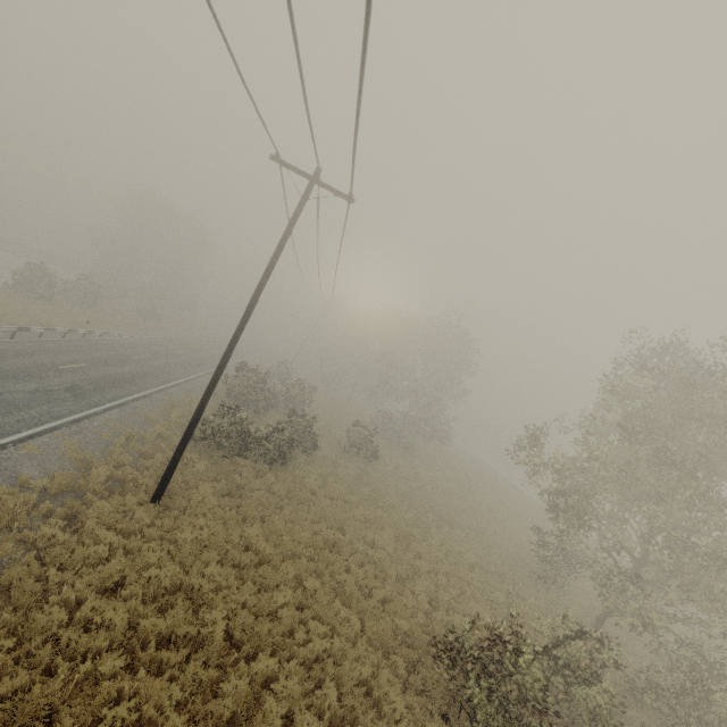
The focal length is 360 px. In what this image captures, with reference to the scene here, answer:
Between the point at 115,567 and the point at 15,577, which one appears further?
the point at 115,567

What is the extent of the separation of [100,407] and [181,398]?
562 cm

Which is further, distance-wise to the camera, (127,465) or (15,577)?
(127,465)

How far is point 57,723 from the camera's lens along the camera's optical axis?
18.6ft

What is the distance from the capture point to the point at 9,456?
1124 cm

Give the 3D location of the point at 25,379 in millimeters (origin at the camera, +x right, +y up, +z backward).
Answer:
(-14679, -715, -15789)

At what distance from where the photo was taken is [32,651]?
667 cm

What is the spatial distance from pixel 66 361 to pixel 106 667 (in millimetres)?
18298

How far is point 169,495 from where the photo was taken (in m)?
13.0

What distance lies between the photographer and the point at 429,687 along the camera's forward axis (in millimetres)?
9648

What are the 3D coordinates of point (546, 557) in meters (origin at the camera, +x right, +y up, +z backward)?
(9.57, -10.10, -18.95)

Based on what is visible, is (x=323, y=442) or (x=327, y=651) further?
(x=323, y=442)

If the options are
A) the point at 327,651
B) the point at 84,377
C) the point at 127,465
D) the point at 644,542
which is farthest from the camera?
the point at 84,377

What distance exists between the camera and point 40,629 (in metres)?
6.65

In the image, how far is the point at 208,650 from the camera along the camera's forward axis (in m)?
8.16

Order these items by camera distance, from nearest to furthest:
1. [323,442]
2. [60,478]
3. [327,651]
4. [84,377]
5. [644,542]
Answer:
[327,651] → [60,478] → [644,542] → [84,377] → [323,442]

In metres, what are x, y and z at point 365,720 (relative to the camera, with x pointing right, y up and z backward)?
(0.04, -7.89, -8.02)

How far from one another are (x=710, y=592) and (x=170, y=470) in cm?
1797
